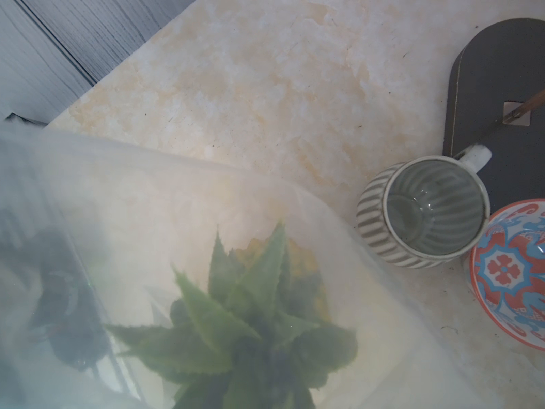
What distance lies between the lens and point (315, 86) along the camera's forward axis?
1.052 ft

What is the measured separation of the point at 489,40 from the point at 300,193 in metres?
0.264

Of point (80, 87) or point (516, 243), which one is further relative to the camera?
point (80, 87)

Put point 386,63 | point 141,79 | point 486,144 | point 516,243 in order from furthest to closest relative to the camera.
point 141,79
point 386,63
point 486,144
point 516,243

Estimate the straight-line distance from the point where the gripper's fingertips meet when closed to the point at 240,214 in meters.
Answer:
0.216

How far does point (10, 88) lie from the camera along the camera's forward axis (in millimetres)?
318

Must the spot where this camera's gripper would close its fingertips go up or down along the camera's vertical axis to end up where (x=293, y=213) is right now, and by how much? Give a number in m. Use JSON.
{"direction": "up", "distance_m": 0.044}

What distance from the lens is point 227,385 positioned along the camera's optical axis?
0.670ft

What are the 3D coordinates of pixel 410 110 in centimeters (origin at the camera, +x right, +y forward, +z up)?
(16.8, 30.3, 10.6)

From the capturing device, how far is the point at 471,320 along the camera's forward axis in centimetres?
25.5

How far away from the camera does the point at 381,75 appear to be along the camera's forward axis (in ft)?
1.031

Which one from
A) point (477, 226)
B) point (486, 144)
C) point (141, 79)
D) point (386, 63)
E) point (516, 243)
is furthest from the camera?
point (141, 79)

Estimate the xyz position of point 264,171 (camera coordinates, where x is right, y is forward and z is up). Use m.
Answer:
(-0.013, 0.308, 0.040)

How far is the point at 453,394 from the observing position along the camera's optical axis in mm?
244

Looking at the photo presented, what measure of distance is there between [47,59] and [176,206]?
0.283 meters

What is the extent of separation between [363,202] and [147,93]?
0.341 m

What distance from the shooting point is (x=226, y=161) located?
1.034ft

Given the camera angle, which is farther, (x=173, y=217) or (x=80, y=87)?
(x=80, y=87)

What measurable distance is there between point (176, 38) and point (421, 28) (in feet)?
1.114

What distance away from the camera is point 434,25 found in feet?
1.045

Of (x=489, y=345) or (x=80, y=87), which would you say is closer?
(x=489, y=345)

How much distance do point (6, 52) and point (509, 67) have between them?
623mm

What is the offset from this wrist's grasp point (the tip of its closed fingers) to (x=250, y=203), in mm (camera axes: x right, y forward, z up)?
(-22, 210, 55)

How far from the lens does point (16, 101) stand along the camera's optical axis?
1.092 feet

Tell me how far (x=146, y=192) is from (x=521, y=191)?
0.440m

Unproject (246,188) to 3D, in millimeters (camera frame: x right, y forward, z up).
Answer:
(-36, 306, 18)

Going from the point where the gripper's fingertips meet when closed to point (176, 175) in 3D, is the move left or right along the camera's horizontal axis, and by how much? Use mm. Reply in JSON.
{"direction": "left", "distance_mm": 131}
